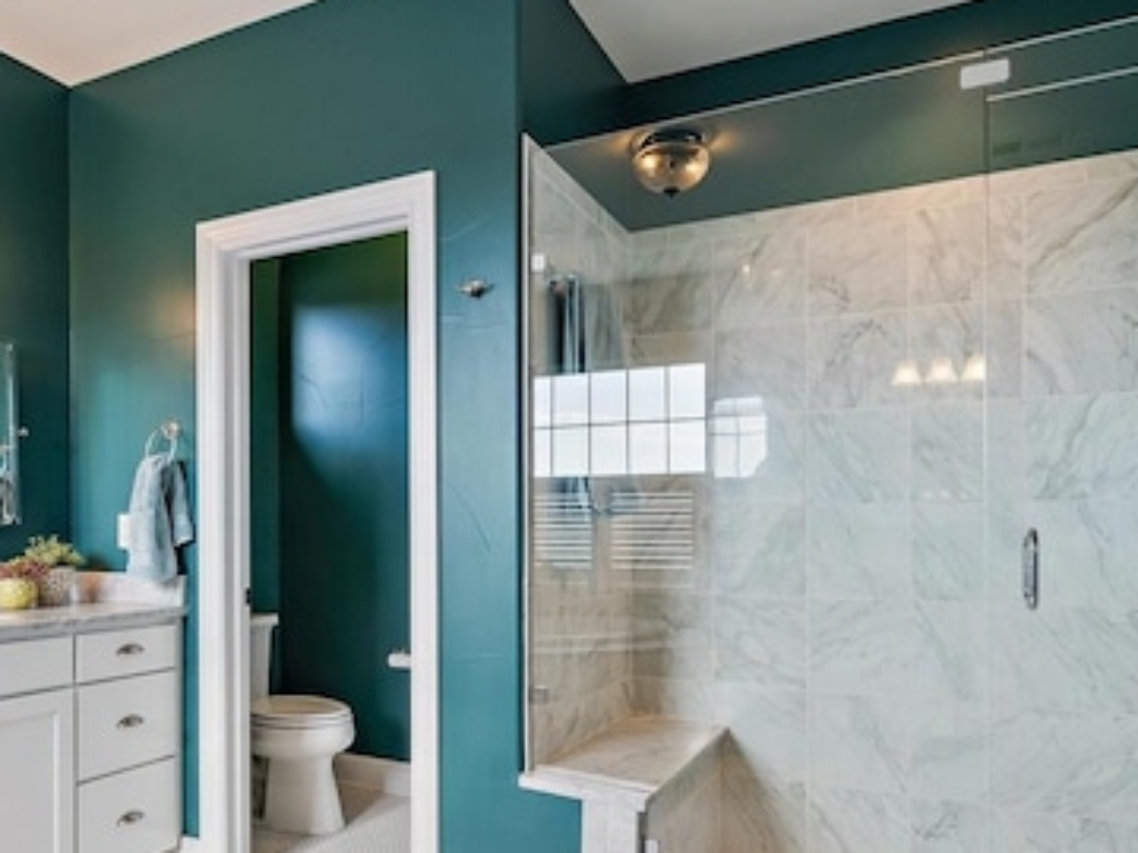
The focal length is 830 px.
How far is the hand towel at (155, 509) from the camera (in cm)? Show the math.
Opposite edges: (168, 452), (153, 582)
Actual size ≈ 41.0 cm
Size in pixels = √((168 − 153)² + (582 − 452)²) = 131 px
Distance from the camera = focal length × actual size / size in pixels = 830 × 41.0 / 131 = 259.8 cm
